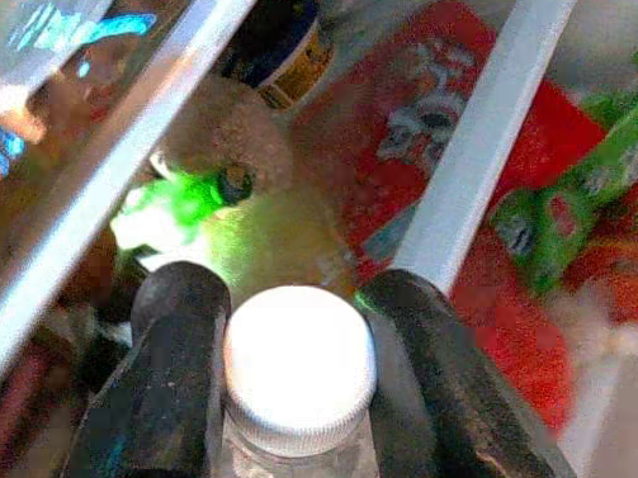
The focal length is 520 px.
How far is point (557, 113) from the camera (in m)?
0.352
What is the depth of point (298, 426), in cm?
8.0
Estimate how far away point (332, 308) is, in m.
0.091
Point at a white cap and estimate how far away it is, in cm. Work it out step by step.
Pixel: (298, 345)
Edge pixels: (299, 287), (299, 455)
Span in pixels = 455 - 287 = 168 px
Physical span ≈ 2.9 cm
Depth = focal length × physical span / span in pixels = 520 × 2.9 / 168 = 9.0 cm
